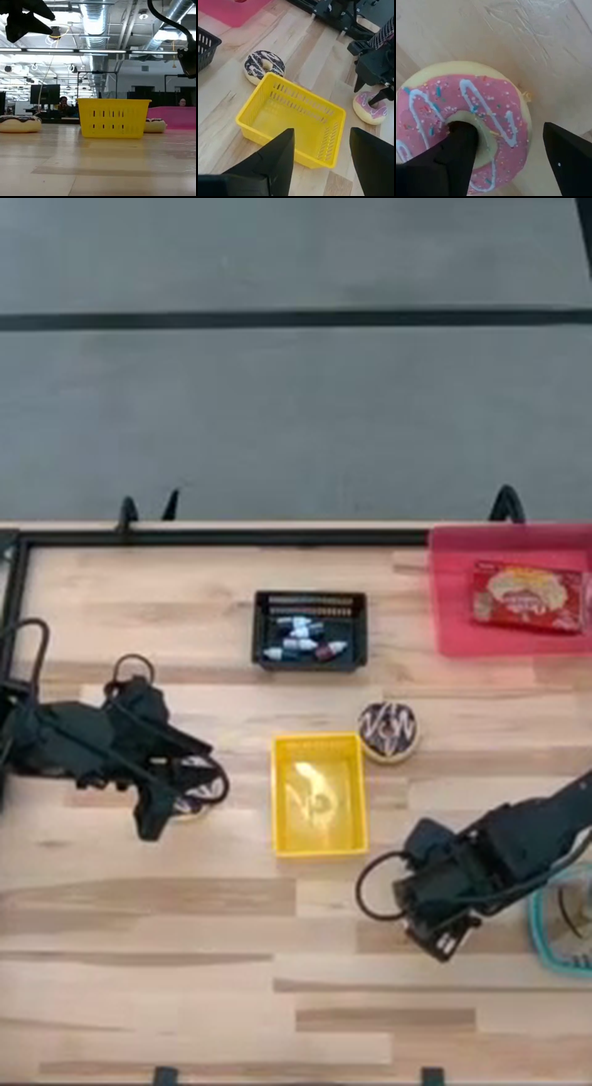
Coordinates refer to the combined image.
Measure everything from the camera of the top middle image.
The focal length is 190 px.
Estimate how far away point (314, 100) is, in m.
0.338
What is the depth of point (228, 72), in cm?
36.1
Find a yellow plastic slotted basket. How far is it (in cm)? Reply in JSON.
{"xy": [292, 122], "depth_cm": 35.0}
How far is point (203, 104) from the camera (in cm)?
30.8
